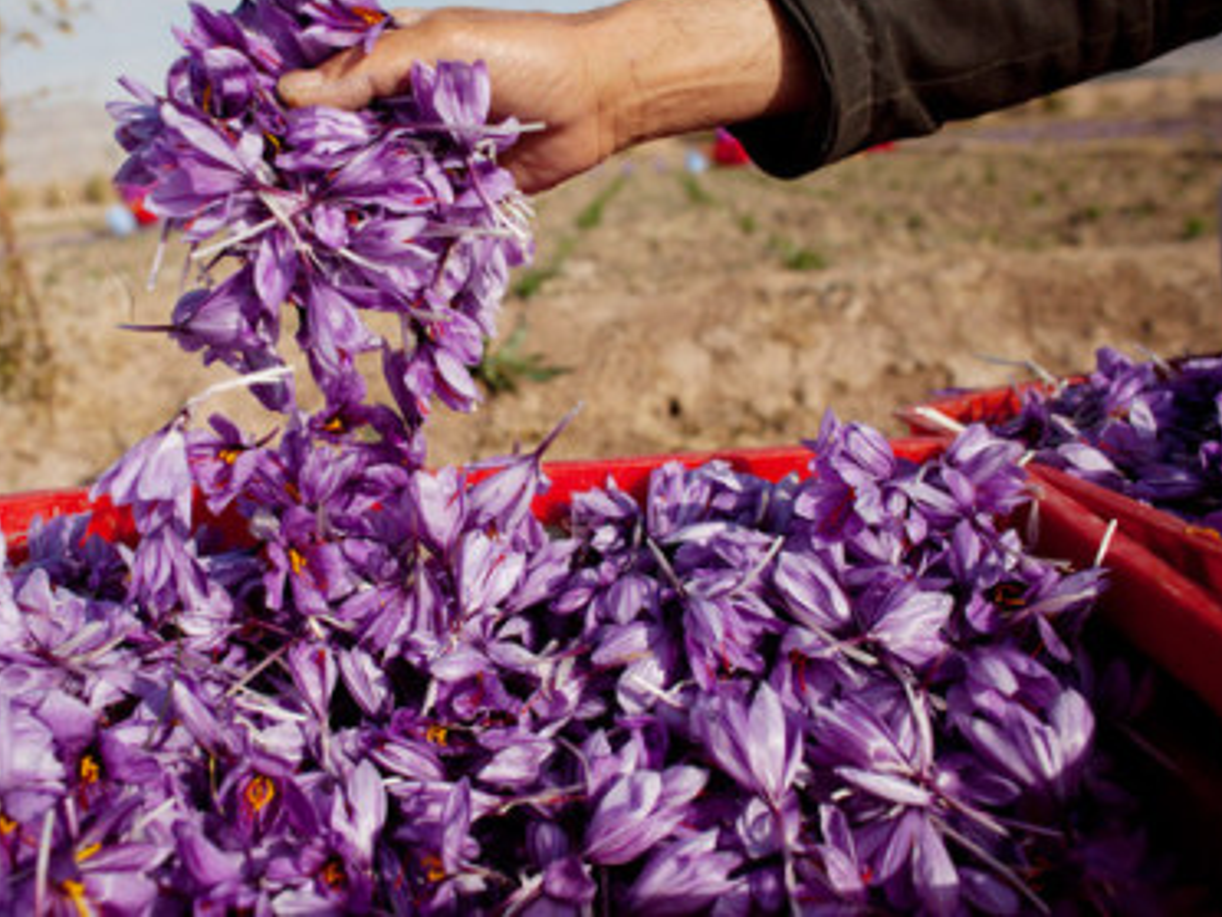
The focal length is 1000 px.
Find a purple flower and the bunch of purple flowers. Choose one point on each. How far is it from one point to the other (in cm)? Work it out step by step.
Purple flower: at (638, 813), depth ≈ 32.8 cm
Bunch of purple flowers: at (323, 182), depth ≈ 35.0 cm
Offset in the image plane ≈ 23.7 cm
Depth offset = 35.0 − 32.8 = 2.2 cm
Straight-line distance = √(offset in the image plane² + depth offset²) = √(23.7² + 2.2²) = 23.8 cm
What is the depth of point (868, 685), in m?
0.369
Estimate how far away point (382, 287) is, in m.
0.353
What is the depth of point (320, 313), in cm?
34.7
